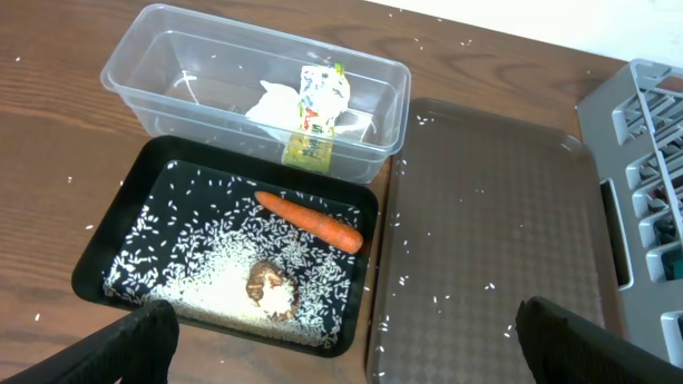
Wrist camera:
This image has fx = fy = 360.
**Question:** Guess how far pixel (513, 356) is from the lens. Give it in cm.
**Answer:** Looks like 39 centimetres.

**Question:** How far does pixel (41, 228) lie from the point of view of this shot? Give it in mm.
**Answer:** Somewhere near 388 millimetres.

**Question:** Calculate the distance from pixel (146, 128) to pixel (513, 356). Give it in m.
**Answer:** Best guess: 0.50 metres.

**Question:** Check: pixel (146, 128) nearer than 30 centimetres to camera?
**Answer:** No

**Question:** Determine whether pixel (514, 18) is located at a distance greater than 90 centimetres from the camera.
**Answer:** No

